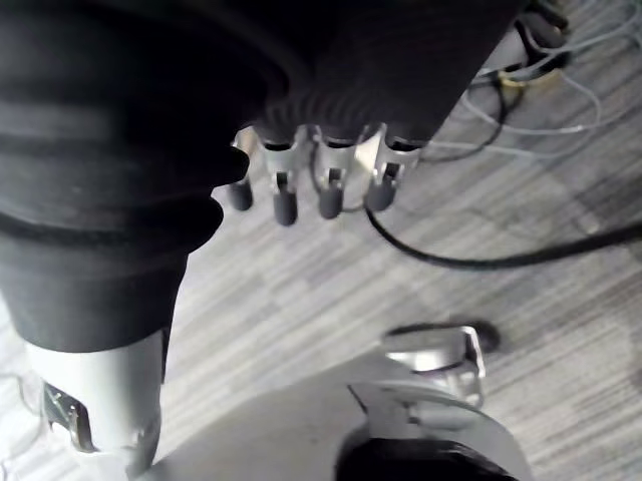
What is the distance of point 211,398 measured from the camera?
0.70m

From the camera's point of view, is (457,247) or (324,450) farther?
(457,247)

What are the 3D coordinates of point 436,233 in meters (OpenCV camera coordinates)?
(0.242, -0.035, 0.593)

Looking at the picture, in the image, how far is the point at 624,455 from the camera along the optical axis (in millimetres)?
412

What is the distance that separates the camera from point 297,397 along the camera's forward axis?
0.17 metres

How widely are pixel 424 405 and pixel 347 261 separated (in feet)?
1.67

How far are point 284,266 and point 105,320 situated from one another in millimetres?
670

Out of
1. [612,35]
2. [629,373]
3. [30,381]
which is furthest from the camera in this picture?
[30,381]

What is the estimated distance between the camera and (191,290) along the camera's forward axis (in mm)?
793

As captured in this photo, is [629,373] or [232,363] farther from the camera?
[232,363]

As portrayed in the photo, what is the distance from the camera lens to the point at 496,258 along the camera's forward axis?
54.0 centimetres

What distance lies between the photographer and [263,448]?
0.415ft

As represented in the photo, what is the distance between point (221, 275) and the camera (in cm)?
77.0

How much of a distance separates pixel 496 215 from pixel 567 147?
16.9cm

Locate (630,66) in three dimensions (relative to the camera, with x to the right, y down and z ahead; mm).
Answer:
(569, -334, 517)

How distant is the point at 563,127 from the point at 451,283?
34.8cm

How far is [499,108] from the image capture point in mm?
594

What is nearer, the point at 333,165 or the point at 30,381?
the point at 333,165

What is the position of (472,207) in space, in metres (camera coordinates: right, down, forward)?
(0.305, -0.084, 0.576)

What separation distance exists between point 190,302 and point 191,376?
0.602 ft

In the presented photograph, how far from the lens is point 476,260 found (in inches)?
21.75

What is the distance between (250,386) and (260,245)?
1.099 ft

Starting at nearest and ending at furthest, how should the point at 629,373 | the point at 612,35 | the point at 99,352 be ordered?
the point at 99,352 → the point at 629,373 → the point at 612,35
